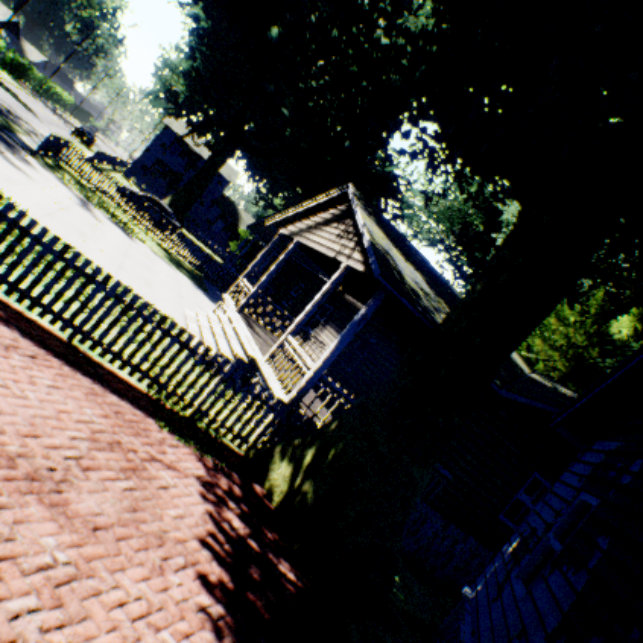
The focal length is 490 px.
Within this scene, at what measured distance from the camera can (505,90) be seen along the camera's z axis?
52.0ft

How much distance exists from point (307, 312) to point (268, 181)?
3431 centimetres

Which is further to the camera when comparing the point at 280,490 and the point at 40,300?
the point at 280,490

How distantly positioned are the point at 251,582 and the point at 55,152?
24790 millimetres

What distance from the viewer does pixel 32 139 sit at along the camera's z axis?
24505 mm

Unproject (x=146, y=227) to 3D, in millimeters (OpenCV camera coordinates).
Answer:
(-10032, -5482, 27379)

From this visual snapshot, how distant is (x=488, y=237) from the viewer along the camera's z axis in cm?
5061

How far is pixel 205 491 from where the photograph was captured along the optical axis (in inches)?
287

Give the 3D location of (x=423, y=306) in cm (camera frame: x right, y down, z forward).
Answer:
(228, -38, 1092)

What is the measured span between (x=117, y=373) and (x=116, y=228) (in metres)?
14.4

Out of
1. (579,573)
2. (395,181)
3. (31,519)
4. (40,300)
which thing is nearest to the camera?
(31,519)

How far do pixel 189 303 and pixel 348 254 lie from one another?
810 centimetres

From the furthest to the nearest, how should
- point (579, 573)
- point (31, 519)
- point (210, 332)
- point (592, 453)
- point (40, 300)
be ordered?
point (210, 332) > point (592, 453) > point (40, 300) > point (579, 573) > point (31, 519)

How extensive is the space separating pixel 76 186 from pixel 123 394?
60.4ft

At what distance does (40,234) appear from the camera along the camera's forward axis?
7.41 meters

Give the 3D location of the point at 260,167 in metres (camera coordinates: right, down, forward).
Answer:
(-5.94, -15.15, 46.41)

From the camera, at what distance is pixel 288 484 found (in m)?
8.67

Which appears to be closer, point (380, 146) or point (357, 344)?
point (380, 146)

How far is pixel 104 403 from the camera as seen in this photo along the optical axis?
23.6 ft

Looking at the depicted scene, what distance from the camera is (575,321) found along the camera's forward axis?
823 inches

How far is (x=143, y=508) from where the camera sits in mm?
5843

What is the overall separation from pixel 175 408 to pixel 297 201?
120ft

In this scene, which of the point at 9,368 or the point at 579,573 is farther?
the point at 9,368
